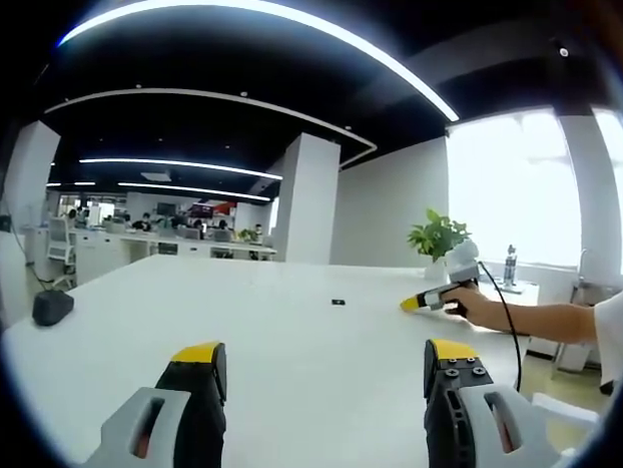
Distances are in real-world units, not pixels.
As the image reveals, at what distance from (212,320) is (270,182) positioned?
17.211ft

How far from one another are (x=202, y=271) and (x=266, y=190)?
4.86 metres

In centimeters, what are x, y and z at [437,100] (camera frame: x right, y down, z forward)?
(131.7, -145.8, 164.3)

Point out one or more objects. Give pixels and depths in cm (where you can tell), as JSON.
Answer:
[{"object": "potted plant", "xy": [436, 237], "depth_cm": 94.6}, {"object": "table", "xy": [290, 385], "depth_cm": 16.1}, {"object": "bottle", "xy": [510, 265]}]

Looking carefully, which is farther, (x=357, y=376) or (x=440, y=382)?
(x=357, y=376)

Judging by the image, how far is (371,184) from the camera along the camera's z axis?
347.4 centimetres

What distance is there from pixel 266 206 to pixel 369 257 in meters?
3.29

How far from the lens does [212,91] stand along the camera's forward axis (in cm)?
210.8

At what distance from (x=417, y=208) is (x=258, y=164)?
350.1 cm

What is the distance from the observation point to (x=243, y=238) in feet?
17.65

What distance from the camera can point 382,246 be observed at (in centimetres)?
310.2

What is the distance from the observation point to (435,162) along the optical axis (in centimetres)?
236.3

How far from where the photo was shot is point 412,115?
7.477 ft

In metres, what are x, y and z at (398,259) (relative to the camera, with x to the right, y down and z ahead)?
(1.217, 0.343, 2.795)

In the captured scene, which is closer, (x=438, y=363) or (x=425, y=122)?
(x=438, y=363)

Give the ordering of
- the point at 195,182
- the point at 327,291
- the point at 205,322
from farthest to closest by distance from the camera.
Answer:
the point at 195,182, the point at 327,291, the point at 205,322

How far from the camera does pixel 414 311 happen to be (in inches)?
16.61

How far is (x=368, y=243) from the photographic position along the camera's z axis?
3395 mm
